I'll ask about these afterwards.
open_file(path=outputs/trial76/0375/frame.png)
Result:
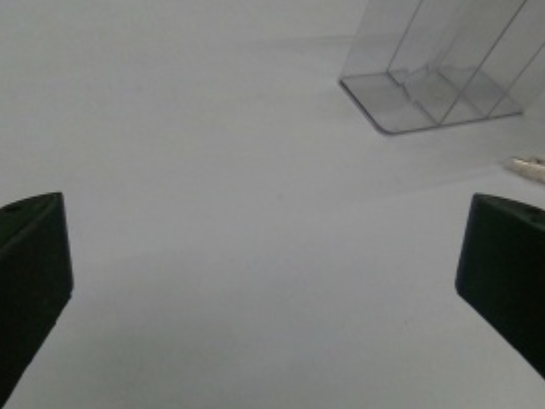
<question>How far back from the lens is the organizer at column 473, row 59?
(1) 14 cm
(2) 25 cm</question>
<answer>(2) 25 cm</answer>
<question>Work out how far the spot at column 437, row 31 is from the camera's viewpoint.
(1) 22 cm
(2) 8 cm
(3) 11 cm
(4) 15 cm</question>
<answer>(1) 22 cm</answer>
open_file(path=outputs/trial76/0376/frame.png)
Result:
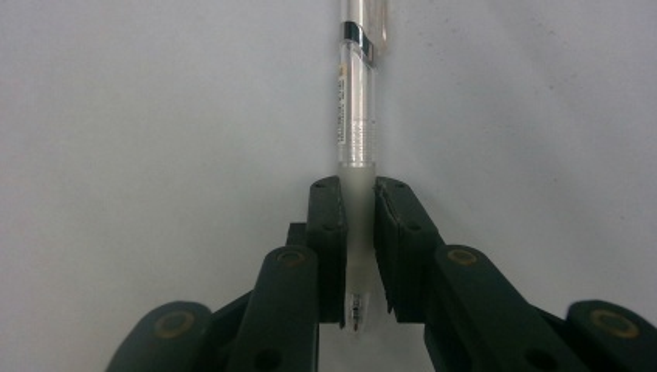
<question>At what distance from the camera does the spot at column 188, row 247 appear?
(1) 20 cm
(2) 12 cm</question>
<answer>(2) 12 cm</answer>
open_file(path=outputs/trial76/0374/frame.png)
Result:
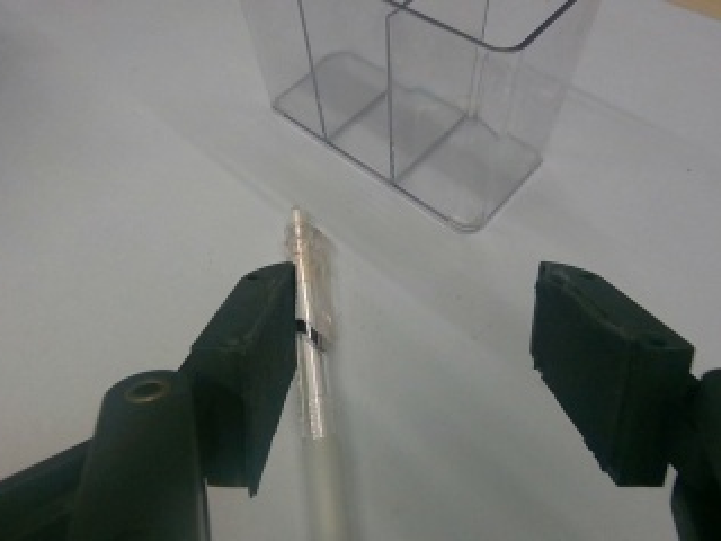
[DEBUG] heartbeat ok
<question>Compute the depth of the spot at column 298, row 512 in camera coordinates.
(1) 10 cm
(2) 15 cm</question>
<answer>(2) 15 cm</answer>
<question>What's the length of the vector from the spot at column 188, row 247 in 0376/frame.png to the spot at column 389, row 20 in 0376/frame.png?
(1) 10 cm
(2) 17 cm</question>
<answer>(1) 10 cm</answer>
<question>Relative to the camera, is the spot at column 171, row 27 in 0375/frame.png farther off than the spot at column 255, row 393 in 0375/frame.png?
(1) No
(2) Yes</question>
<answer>(2) Yes</answer>
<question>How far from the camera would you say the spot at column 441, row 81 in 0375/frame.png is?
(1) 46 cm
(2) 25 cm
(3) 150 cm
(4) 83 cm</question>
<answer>(2) 25 cm</answer>
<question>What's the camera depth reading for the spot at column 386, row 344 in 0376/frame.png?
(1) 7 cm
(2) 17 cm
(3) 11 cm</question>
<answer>(3) 11 cm</answer>
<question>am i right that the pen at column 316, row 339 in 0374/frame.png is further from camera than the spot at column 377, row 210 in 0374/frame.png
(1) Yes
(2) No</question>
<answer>(2) No</answer>
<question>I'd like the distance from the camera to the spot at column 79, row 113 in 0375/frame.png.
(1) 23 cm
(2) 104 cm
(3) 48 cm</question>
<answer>(1) 23 cm</answer>
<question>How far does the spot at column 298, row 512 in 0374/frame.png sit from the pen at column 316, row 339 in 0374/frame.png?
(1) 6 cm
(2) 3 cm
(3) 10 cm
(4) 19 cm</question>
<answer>(1) 6 cm</answer>
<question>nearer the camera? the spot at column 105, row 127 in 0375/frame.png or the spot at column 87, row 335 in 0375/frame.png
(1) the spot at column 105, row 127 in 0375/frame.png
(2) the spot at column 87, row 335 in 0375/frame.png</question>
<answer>(2) the spot at column 87, row 335 in 0375/frame.png</answer>
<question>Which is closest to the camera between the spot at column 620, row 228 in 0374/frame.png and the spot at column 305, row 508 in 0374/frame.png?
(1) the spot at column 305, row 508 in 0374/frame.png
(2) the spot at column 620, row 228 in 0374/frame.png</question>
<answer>(1) the spot at column 305, row 508 in 0374/frame.png</answer>
